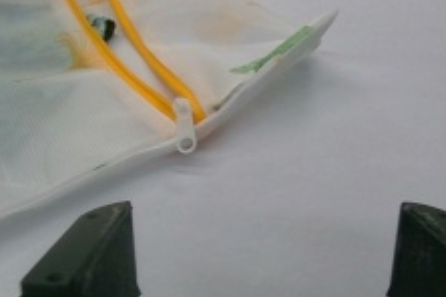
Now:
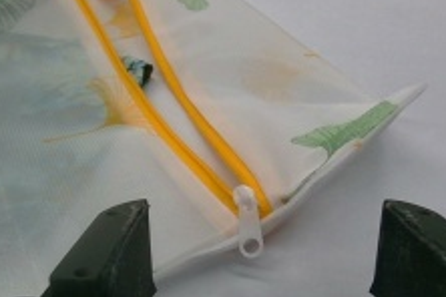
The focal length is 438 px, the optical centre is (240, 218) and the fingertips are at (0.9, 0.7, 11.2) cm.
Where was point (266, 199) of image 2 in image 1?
[200, 108]
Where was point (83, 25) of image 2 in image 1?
out of view
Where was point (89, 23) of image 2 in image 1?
out of view
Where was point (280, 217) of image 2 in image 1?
[213, 123]
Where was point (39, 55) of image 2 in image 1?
[13, 17]
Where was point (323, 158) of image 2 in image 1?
[250, 75]
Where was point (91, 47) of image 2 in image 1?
[59, 8]
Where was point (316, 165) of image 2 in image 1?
[244, 79]
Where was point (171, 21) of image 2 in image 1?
out of view
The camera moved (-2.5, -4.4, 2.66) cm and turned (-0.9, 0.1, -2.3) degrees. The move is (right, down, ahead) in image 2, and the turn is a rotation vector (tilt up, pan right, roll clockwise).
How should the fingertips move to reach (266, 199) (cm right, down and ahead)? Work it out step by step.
In image 1: (200, 108)
Lens distortion: small
Without the rotation = (200, 108) rotated by (0.9, -0.1, 2.3) degrees = (204, 99)
Parallax in y = 99 − 199 = -100 px
Pixels from centre = 99 − 218 = -119 px
Depth = (focal length × move down − pixels from centre × move ahead) / parallax = (438 × (-4.4) − (-119) × 2.66) / (-100) = (-1927.2 − (-316.54)) / (-100) = -1610.66 / (-100) = 16.1 cm
Right of the camera = (x − centre x) × depth / focal length = (266 − 240) × 16.1 / 438 = 1.0 cm
Down from the camera = (y − centre y) × depth / focal length = (199 − 218) × 16.1 / 438 = -0.7 cm
Offset = (right, down, depth) − fingertips = (1.0, -0.7, 16.1) − (0.9, 0.7, 11.2) = (0.1, -1.4, 4.9) cm
Between the fingers? no
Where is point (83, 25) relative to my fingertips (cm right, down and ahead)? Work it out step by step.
In image 1: out of view, so can't triangulate
Estimated depth ≈ 24.7 cm
Right of the camera = (x − centre x) × depth / focal length = (83 − 240) × 24.7 / 438 = -8.9 cm
Down from the camera = (y − centre y) × depth / focal length = (25 − 218) × 24.7 / 438 = -10.9 cm
Offset = (right, down, depth) − fingertips = (-8.9, -10.9, 24.7) − (0.9, 0.7, 11.2) = (-9.8, -11.6, 13.5) cm
Between the fingers? no
